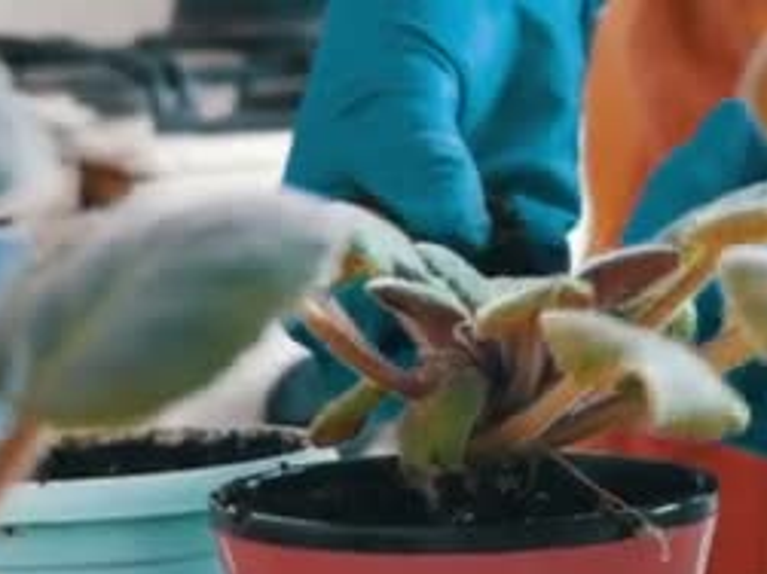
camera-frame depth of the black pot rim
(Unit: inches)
Approximately 31.0 inches
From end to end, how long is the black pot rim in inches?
Approximately 4.5 inches
